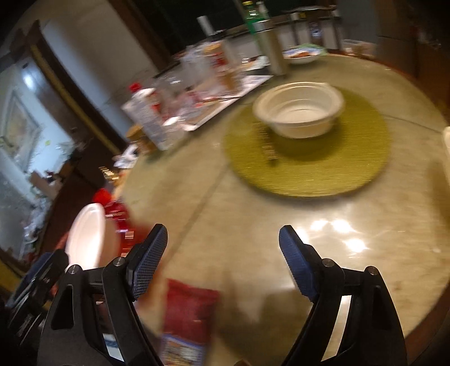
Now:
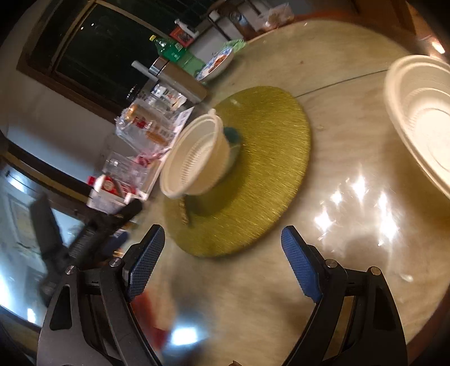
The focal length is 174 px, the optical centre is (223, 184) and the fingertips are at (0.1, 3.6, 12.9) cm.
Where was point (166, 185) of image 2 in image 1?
[264, 110]
